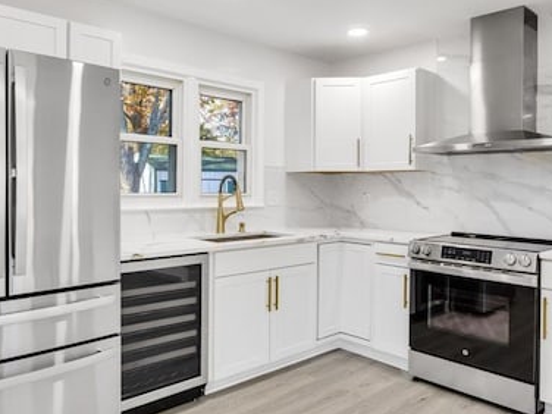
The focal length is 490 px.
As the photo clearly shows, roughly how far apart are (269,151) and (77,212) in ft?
7.86

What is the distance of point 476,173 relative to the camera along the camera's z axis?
3785 mm

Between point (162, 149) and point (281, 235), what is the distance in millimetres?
1095

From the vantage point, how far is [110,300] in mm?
2143

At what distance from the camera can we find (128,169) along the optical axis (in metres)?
3.30

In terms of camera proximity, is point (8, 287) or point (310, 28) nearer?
point (8, 287)

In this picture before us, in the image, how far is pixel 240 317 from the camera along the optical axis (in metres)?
3.16

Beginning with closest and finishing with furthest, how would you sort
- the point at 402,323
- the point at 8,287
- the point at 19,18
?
the point at 8,287, the point at 19,18, the point at 402,323

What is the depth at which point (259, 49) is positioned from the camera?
4.10m

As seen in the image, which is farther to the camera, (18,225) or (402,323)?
(402,323)

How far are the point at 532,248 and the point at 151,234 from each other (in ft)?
7.96

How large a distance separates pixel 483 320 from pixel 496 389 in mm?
400

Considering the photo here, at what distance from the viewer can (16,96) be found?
6.00 ft

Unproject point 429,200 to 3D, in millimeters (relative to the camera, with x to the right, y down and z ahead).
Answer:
(1259, -59, 4076)

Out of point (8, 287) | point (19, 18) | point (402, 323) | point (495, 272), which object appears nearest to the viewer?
point (8, 287)

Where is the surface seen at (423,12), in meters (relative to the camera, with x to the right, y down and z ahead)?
(1.02, -1.35, 3.37)

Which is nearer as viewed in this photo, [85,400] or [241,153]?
[85,400]

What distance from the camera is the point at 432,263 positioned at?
129 inches

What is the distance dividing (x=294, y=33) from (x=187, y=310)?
2281mm

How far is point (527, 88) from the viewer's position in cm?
334

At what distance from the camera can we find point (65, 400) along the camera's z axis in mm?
1997

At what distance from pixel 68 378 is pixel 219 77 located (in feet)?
8.17

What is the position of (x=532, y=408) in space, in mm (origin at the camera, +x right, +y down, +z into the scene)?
(1443, 1138, 2862)
